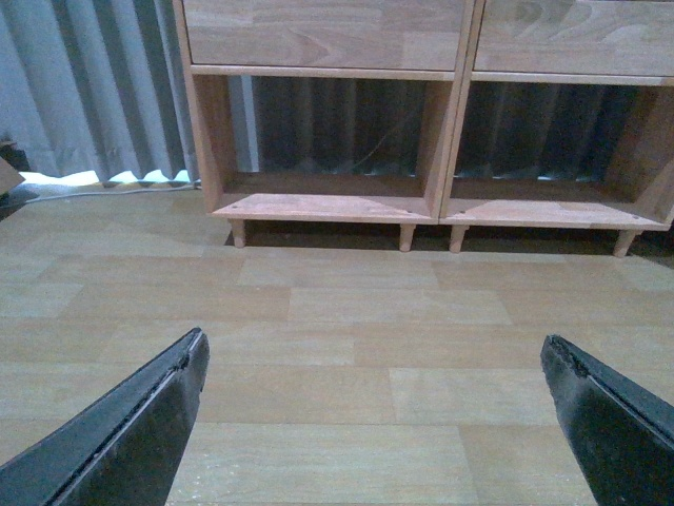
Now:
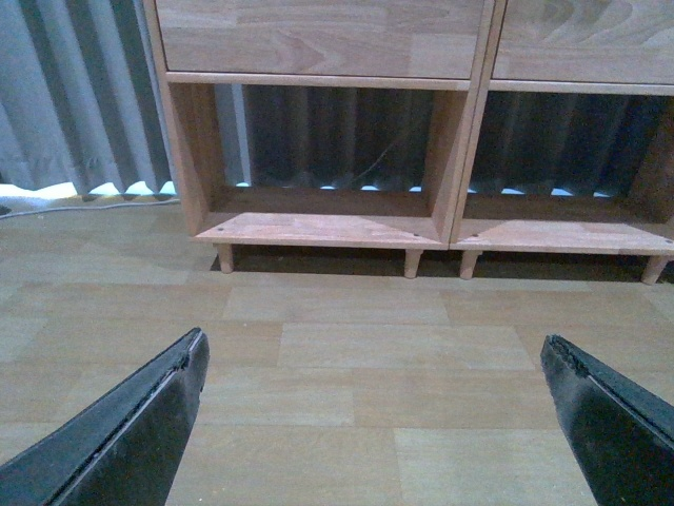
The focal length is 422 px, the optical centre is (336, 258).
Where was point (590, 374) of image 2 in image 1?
on the gripper
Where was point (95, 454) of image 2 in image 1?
on the gripper
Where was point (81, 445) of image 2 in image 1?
on the gripper
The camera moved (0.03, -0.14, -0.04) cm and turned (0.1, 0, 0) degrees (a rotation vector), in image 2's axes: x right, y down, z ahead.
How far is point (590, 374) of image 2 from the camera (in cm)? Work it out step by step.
In image 1: it moves with the camera, so can't triangulate
Depth ≈ 8.5 cm
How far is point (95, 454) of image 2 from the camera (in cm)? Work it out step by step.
In image 1: it moves with the camera, so can't triangulate
Depth ≈ 6.3 cm
